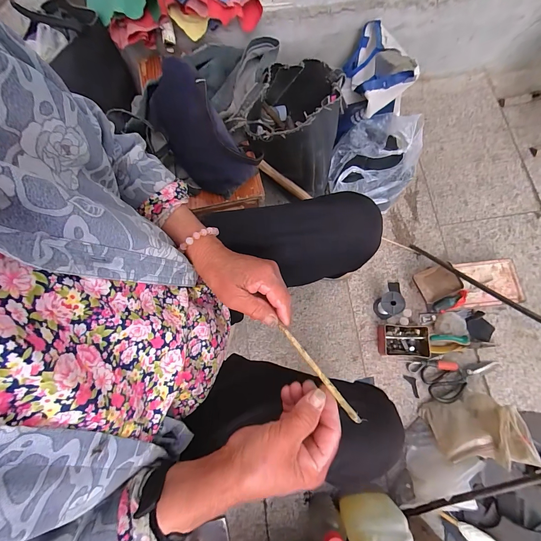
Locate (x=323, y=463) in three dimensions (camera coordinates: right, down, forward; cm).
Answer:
(4.6, 16.9, 25.4)

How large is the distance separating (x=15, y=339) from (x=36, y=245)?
0.189 feet

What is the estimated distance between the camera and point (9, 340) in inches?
6.05

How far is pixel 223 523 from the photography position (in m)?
0.671

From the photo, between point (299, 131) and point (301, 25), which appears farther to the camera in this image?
point (301, 25)

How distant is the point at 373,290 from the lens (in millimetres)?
839

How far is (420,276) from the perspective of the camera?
0.779 metres

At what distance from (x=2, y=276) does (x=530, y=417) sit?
1038mm

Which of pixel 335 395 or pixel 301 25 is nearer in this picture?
pixel 335 395

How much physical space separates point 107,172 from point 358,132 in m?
0.767

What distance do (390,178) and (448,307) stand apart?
0.381m

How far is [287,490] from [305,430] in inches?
1.95

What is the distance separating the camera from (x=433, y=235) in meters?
0.875

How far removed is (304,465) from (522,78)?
58.18 inches

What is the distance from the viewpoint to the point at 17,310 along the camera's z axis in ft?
0.555

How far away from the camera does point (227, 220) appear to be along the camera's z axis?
420 mm

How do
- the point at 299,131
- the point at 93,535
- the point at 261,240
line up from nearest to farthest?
the point at 93,535 → the point at 261,240 → the point at 299,131

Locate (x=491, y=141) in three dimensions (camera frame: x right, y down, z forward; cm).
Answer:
(72.1, -42.0, 94.8)

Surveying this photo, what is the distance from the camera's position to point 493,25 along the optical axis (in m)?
0.879

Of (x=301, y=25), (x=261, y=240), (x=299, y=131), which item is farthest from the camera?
(x=301, y=25)

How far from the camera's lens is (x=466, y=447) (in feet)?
2.129

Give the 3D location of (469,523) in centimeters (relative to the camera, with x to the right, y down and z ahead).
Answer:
(44.6, 56.8, 65.2)

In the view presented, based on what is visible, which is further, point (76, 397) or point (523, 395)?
point (523, 395)
